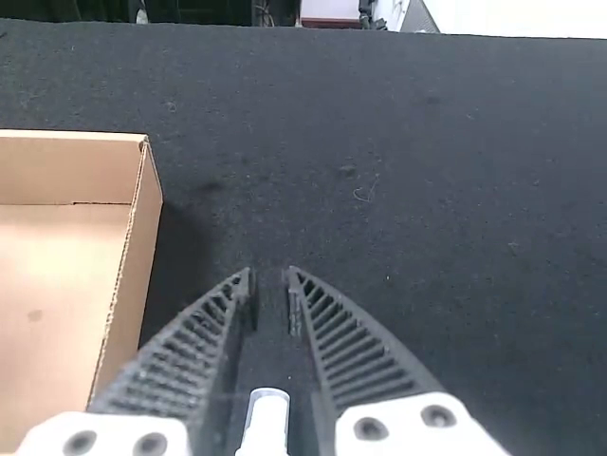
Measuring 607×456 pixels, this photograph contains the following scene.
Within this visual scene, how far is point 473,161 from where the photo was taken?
0.301m

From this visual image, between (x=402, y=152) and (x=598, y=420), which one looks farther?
(x=402, y=152)

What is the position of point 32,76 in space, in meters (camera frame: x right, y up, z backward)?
(-0.199, 0.110, -0.322)

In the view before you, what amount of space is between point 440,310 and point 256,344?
0.326 ft

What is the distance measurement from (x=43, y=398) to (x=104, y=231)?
0.295 ft

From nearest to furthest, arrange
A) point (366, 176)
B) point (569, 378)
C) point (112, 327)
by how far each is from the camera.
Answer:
point (112, 327) < point (569, 378) < point (366, 176)

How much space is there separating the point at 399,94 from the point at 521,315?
191mm

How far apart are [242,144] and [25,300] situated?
6.15 inches

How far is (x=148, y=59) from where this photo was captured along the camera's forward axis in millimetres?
345

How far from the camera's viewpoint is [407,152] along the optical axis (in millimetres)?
302

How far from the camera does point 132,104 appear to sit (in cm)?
31.2

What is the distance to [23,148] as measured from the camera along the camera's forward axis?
0.218 metres

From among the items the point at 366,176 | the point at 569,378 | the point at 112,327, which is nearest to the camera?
the point at 112,327

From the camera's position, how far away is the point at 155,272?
23.1 cm

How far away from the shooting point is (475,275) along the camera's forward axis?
0.245 meters

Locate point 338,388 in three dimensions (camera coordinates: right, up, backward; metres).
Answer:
(0.008, -0.034, -0.090)

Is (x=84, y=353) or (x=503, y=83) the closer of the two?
(x=84, y=353)

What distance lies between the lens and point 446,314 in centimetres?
22.9

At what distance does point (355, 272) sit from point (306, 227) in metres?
0.040

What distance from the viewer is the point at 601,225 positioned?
274mm

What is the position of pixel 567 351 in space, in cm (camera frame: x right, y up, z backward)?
(13.9, -6.6, -22.1)

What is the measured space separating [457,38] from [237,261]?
306 millimetres

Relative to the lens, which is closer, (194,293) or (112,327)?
(112,327)
